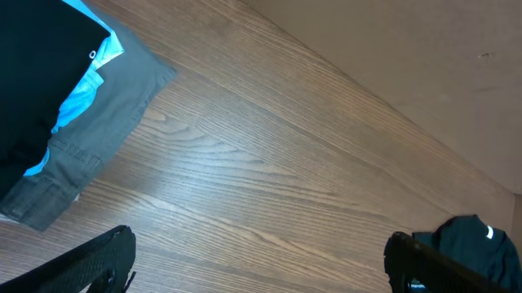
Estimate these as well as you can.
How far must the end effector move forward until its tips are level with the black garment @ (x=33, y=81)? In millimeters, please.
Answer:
182 millimeters.
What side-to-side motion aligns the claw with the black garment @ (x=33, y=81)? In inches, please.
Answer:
8.6 inches left.
